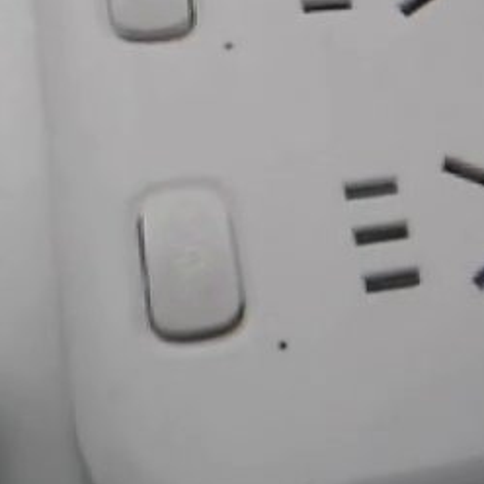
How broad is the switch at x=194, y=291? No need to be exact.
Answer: 1 centimeter
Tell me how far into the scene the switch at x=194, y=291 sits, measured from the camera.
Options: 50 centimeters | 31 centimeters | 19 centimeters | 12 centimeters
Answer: 12 centimeters
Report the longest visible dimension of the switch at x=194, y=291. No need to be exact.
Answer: 2 centimeters
